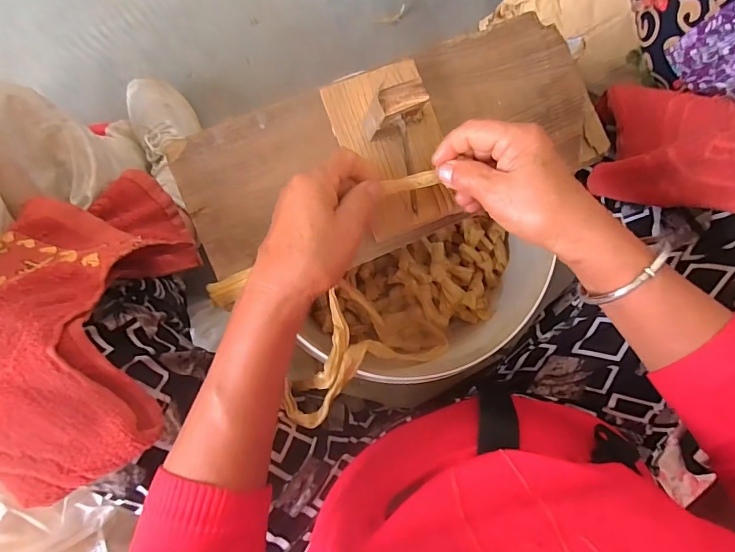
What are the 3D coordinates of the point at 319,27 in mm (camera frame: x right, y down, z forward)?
(-80, -417, 740)

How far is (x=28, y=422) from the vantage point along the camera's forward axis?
31.3 cm

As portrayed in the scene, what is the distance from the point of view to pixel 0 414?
308 millimetres

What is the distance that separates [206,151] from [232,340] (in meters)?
0.198

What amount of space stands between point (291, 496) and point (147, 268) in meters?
0.247

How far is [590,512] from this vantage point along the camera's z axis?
25.2 cm

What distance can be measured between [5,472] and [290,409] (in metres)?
0.202

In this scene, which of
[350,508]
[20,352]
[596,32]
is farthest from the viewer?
[596,32]

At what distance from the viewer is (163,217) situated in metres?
0.514

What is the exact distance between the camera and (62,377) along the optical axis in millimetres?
308

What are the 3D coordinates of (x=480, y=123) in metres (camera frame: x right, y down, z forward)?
(0.082, -0.109, 0.311)

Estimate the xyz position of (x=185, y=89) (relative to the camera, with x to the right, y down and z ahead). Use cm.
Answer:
(-28.8, -29.7, 71.9)

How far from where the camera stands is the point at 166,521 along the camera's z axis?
277 millimetres

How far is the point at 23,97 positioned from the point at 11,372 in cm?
29.7

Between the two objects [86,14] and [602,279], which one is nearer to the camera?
[602,279]

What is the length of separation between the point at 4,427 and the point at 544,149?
399 millimetres

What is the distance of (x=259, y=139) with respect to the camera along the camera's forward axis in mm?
408

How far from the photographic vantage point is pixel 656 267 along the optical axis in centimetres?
27.4

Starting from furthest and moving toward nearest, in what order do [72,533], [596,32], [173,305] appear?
1. [596,32]
2. [72,533]
3. [173,305]

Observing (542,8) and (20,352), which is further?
(542,8)

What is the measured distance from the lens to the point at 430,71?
16.31 inches

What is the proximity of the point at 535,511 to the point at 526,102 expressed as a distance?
344 millimetres

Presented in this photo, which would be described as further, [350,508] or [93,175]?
[93,175]
